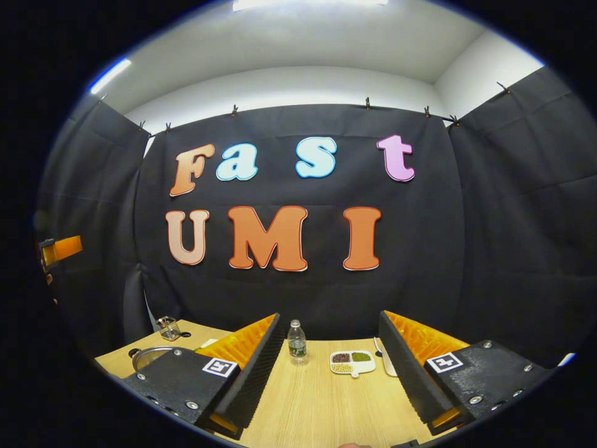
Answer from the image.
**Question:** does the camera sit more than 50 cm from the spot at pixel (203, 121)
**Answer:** yes

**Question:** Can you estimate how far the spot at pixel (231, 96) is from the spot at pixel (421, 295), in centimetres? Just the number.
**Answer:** 195.2

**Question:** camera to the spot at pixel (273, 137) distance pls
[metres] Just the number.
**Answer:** 0.913

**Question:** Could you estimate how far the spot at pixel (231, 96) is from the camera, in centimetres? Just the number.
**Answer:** 121.9

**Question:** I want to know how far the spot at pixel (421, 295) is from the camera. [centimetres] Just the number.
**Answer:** 72.0

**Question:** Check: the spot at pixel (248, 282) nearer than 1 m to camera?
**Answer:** yes

